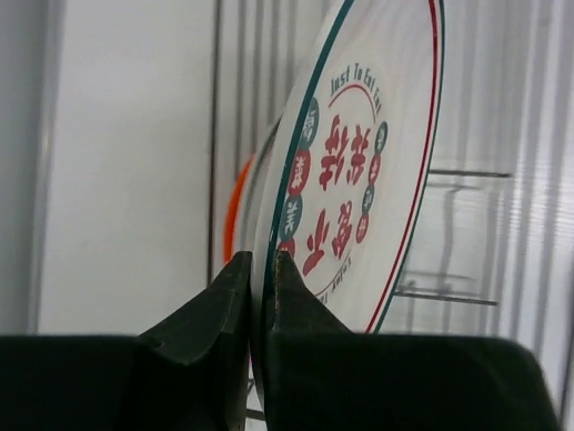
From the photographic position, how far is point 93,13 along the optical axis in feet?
1.448

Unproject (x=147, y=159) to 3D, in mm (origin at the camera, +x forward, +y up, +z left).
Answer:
(439, 58, 143)

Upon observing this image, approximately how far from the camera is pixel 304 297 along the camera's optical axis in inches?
3.99

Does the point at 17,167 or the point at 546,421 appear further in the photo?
the point at 17,167

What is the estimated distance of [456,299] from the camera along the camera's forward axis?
0.386 m

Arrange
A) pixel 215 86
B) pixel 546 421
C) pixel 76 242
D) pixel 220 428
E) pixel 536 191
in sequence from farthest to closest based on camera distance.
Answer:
pixel 76 242, pixel 215 86, pixel 536 191, pixel 220 428, pixel 546 421

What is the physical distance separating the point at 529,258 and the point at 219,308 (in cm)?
35.5

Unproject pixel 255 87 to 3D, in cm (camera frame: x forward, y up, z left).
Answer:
(40.9, 12.2, 3.0)

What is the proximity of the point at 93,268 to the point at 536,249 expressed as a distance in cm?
43.1

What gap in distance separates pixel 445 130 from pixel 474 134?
0.95 inches

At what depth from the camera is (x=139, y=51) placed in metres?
0.432

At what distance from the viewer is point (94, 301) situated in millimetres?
467

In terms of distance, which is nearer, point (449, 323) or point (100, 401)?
point (100, 401)

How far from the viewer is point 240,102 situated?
413mm

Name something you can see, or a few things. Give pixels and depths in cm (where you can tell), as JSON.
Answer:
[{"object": "orange plate", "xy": [234, 208]}, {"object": "dish rack", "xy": [451, 174], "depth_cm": 37.9}]

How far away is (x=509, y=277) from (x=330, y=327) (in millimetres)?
346

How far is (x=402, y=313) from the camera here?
0.397m

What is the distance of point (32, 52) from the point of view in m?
0.500
